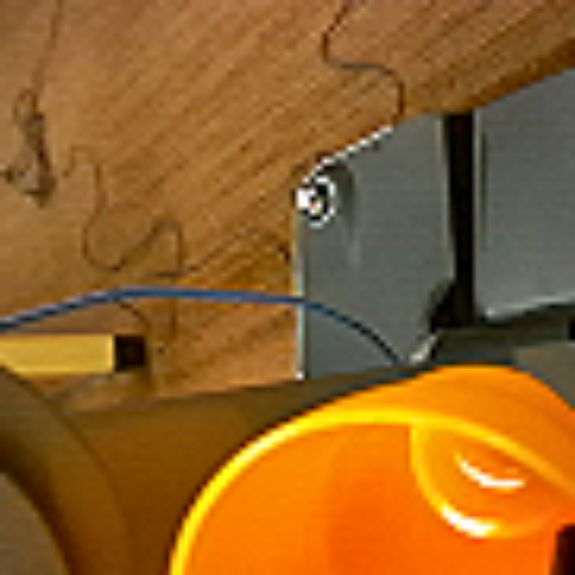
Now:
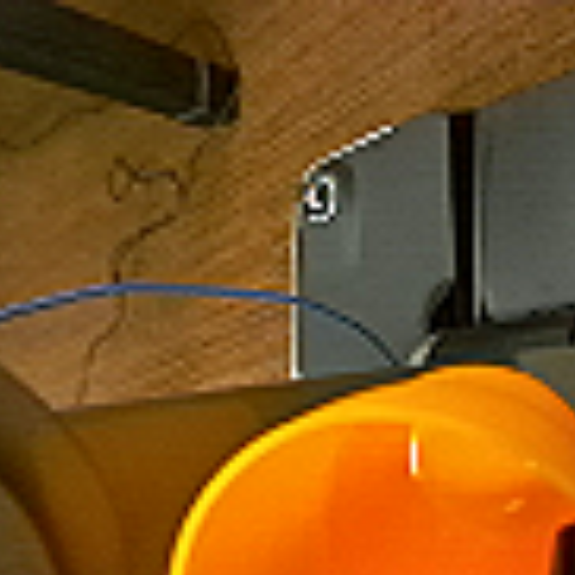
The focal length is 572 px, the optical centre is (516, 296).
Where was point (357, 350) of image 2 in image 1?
[360, 350]
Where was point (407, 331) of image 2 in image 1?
[408, 331]
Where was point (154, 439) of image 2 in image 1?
[163, 447]
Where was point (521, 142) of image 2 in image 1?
[517, 141]
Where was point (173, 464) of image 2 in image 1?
[182, 471]
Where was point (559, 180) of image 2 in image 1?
[555, 178]
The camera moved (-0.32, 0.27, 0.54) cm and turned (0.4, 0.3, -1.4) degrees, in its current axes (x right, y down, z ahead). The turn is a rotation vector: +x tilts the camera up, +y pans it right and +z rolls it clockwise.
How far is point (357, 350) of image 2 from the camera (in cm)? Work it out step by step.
Match in image 1: (360, 350)
Lens distortion: small
Without the rotation = (360, 350) rotated by (-0.4, -0.3, 1.4) degrees = (355, 350)
Shift in x = 355 - 357 = -2 px, too small to triangulate
Depth: about 59.2 cm
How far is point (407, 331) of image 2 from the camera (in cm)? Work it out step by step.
Match in image 1: (408, 331)
Lens distortion: small
Without the rotation = (408, 331) rotated by (-0.4, -0.3, 1.4) degrees = (404, 332)
Shift in x = 404 - 407 = -3 px, too small to triangulate
Depth: about 55.9 cm
